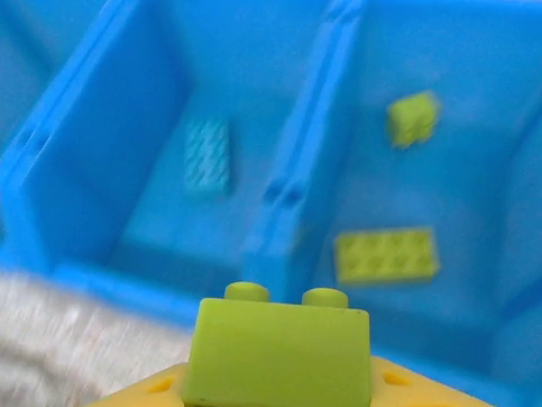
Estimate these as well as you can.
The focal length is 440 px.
Q1. Depth check: is point (x=299, y=231) in front of the yellow-green brick seen at (x=279, y=370) from the camera's point of view? Reply YES or NO.
A1. NO

Q2. Depth check: is the blue bin seen at (x=136, y=288) in front of point (x=495, y=398) from the camera's point of view? Reply YES or NO.
A2. NO

Q3. Depth check: is point (x=183, y=109) in front of point (x=58, y=127) from the camera's point of view? Reply YES or NO.
A3. NO

Q4. Depth check: is point (x=208, y=208) in front of point (x=293, y=238) from the camera's point of view? Reply YES or NO.
A4. NO

